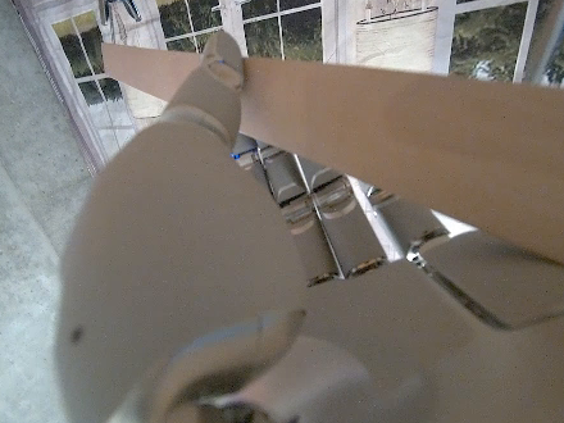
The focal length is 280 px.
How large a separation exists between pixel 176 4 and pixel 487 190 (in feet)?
2.206

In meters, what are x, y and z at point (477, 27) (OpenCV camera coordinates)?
(0.271, -0.235, 0.414)

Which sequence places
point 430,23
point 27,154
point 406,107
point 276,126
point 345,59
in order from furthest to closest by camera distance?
point 27,154 → point 345,59 → point 430,23 → point 276,126 → point 406,107

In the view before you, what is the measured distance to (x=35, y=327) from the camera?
0.876 metres

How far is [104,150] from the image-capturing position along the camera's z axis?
866 millimetres

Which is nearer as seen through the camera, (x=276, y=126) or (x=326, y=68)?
(x=326, y=68)

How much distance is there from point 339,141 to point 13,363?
47.33 inches

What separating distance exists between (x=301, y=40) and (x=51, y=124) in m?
0.846

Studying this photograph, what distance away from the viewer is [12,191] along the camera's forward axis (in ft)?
2.604

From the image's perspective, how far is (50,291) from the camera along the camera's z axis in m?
0.908

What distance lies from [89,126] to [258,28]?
631mm

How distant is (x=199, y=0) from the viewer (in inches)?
21.42

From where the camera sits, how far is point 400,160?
3.32 inches

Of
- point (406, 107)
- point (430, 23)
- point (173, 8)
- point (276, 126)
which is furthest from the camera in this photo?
point (173, 8)

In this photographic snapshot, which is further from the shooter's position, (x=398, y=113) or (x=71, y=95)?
(x=71, y=95)

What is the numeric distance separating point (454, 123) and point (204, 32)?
0.617 meters

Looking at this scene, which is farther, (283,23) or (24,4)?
(24,4)

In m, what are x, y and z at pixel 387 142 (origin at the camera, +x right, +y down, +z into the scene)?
(0.031, -0.018, 0.086)

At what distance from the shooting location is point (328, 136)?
9.9cm

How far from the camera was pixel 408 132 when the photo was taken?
81 mm

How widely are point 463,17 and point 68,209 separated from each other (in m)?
1.140

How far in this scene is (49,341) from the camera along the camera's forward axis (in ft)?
3.006

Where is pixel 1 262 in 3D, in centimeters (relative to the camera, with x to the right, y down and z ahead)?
(-80.9, 13.4, 78.2)
